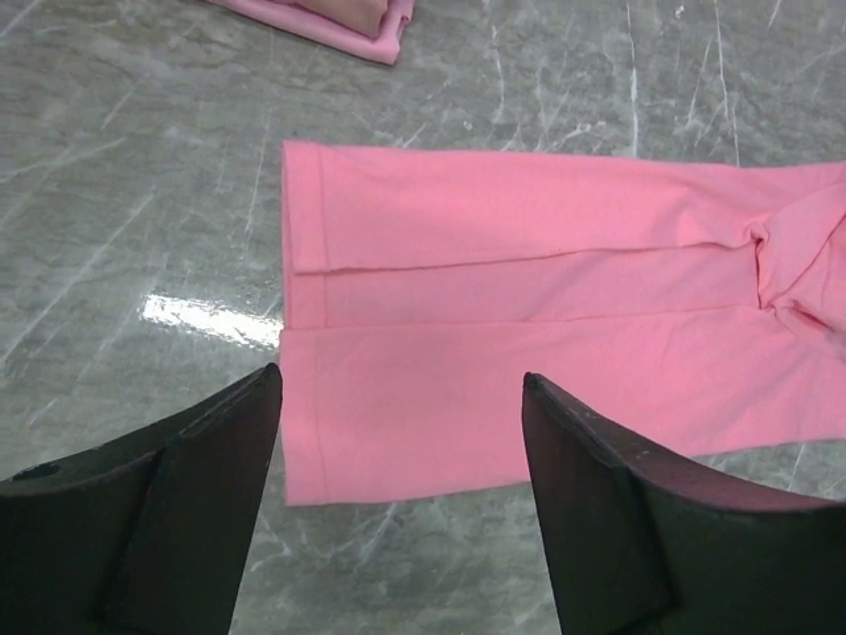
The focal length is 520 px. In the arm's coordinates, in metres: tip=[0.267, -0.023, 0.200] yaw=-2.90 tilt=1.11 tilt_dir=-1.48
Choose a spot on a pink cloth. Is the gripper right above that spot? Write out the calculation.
Pink cloth: pixel (670, 291)
Where the gripper would land: (327, 406)
Error right in the image ≈ 0.266 m
Error up in the image ≈ 0.097 m
Image right, in the arm's axes = (cos(yaw), sin(yaw)) = (cos(-2.90), sin(-2.90)) = (-0.971, -0.239)
Image up, in the arm's axes = (-sin(yaw), cos(yaw)) = (0.239, -0.971)
Move = error right * image right + error up * image up = 0.266 * (-0.971, -0.239) + 0.097 * (0.239, -0.971) = (-0.235, -0.158) m
Target = tip + move = (0.267, -0.023) + (-0.235, -0.158) = (0.032, -0.181) m
Distance to move = sqrt((-0.235)^2 + (-0.158)^2) = 0.283 m
Lined up (within 0.02 m)? 0.283 >= 0.02, so no
